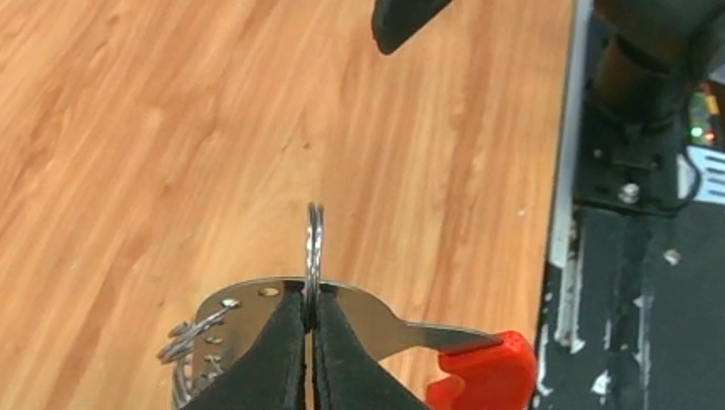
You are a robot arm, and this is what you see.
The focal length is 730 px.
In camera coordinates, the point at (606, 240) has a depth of 500 mm.
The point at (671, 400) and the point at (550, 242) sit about 122 mm from each other.
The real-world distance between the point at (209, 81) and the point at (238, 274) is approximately 172 mm.
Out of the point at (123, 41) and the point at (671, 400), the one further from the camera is the point at (123, 41).
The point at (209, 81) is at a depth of 561 mm.
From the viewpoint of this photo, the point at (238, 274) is 469 mm away.
